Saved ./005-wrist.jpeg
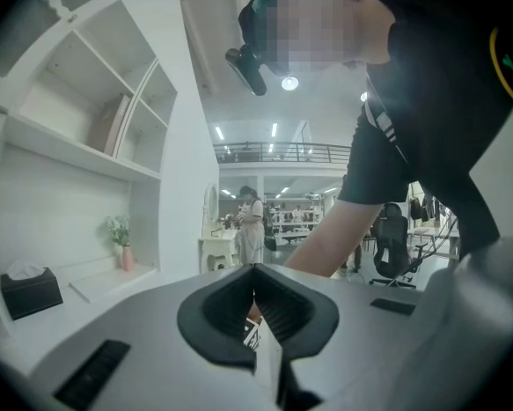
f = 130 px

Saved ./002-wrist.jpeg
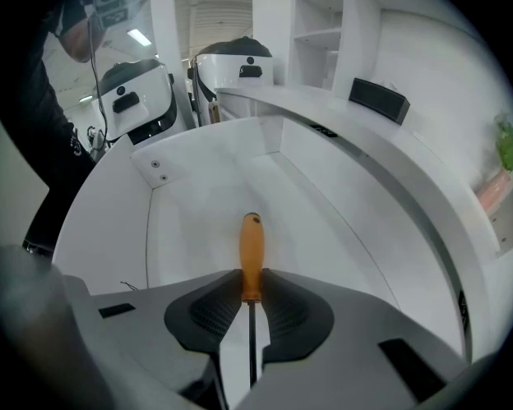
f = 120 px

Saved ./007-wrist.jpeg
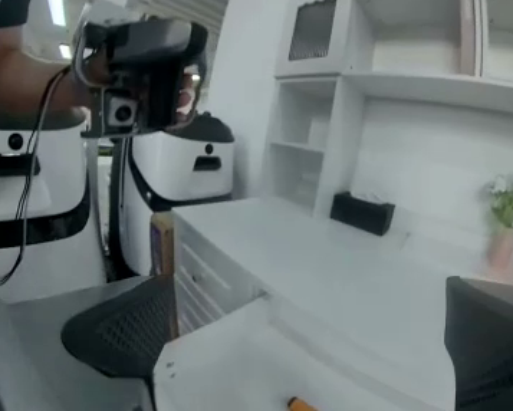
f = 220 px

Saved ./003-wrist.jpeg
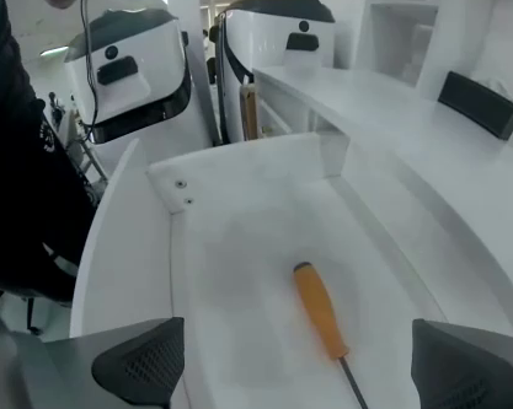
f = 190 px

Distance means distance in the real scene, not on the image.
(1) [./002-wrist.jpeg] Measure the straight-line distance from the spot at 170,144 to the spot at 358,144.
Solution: 23.7 cm
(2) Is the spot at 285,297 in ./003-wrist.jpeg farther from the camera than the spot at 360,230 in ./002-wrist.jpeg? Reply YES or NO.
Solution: YES
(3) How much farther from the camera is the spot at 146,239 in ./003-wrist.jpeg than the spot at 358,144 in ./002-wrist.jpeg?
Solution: 12.5 cm
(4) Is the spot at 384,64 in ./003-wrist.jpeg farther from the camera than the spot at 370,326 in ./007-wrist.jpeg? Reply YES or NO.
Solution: YES
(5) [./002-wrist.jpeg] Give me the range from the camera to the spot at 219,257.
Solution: 13.7 cm
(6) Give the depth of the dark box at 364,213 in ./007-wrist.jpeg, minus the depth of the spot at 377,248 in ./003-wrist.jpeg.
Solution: 46.2 cm
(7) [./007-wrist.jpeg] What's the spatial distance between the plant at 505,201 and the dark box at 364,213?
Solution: 44.1 cm
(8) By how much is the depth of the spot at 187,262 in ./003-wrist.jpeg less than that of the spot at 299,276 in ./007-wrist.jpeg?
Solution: 19.9 cm
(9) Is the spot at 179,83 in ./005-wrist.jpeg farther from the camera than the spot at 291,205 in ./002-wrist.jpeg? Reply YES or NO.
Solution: YES
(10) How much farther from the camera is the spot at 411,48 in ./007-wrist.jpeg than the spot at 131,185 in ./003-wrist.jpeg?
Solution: 37.9 cm
